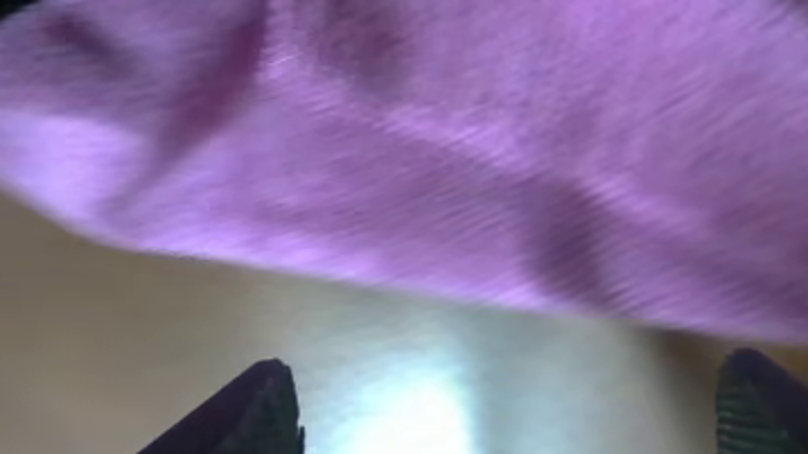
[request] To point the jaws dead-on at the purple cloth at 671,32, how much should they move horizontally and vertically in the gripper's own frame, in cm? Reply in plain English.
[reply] The alignment correction needed for the purple cloth at 671,32 in the tool frame is 3.3cm right and 3.3cm up.
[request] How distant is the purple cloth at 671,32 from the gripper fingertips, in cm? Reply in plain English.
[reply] The straight-line distance between the gripper tips and the purple cloth at 671,32 is 7.7cm.
